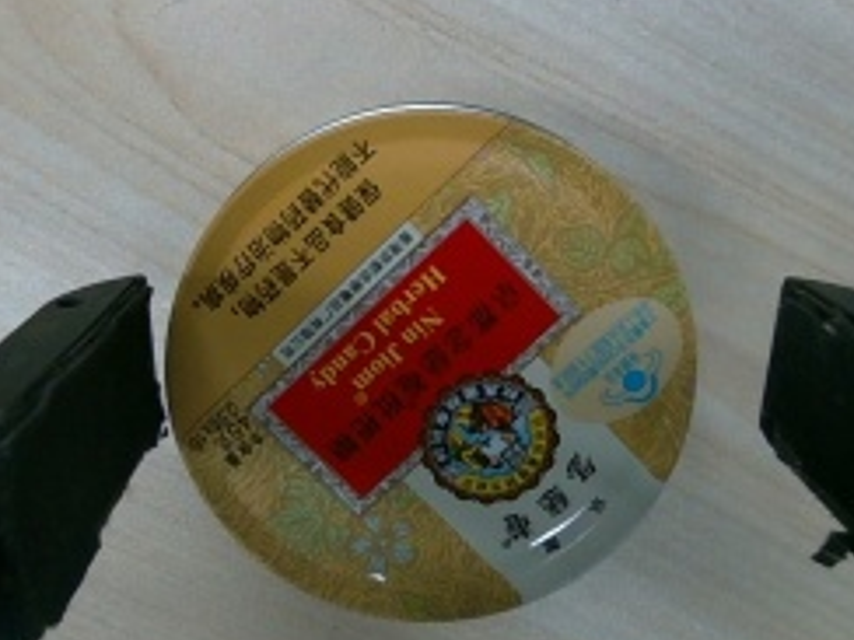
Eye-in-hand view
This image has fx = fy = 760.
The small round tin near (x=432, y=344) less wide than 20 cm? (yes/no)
yes
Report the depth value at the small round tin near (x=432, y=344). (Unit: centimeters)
approximately 9.9 cm
